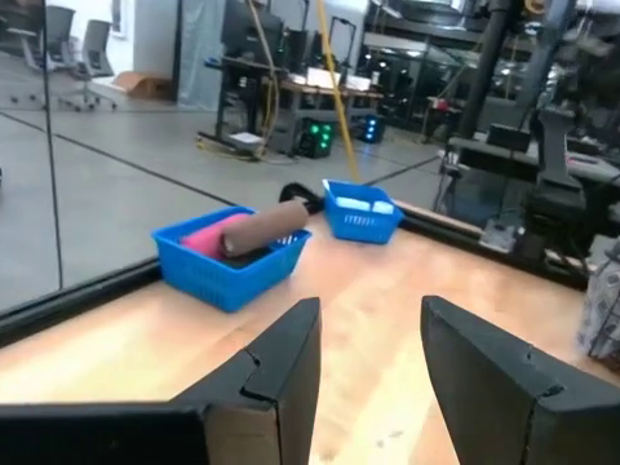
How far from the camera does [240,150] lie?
458.2cm

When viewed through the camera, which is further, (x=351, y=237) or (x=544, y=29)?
(x=544, y=29)

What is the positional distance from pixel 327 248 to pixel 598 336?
0.358 meters

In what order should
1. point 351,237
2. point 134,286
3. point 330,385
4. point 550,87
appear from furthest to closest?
point 550,87 > point 351,237 > point 134,286 > point 330,385

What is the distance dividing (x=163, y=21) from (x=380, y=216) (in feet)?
18.395

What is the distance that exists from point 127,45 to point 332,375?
234.21 inches

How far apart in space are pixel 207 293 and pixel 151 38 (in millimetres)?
5796

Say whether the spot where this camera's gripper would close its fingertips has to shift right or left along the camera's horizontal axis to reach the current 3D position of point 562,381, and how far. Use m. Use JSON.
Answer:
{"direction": "right", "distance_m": 0.021}

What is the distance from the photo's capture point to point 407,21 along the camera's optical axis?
5074 mm

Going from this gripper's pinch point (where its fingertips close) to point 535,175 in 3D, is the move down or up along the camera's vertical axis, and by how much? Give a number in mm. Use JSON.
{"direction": "up", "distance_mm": 170}

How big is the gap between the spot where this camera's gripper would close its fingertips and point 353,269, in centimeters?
46.9

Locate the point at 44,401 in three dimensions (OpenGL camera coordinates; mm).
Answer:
(-180, -114, -290)

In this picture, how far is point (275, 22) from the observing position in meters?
4.395

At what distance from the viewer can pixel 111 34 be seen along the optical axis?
5231 mm

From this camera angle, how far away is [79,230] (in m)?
2.372

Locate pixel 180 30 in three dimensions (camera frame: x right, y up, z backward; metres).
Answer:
(-1.576, 2.462, -5.184)

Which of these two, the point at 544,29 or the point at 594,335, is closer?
the point at 594,335

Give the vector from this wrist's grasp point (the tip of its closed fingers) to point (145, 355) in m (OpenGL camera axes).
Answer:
(-0.150, -0.080, -0.237)

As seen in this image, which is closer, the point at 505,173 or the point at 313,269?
the point at 313,269

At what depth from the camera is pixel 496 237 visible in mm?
765

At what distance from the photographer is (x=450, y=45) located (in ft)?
16.721

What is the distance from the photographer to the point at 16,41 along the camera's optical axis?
503.6 cm

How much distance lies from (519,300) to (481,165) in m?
0.648

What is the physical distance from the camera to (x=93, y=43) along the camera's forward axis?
5104 millimetres

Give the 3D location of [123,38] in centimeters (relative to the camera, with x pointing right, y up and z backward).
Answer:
(-228.5, 238.5, -525.1)

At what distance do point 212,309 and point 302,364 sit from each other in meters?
0.366

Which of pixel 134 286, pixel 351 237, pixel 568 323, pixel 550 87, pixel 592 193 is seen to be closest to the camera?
pixel 134 286
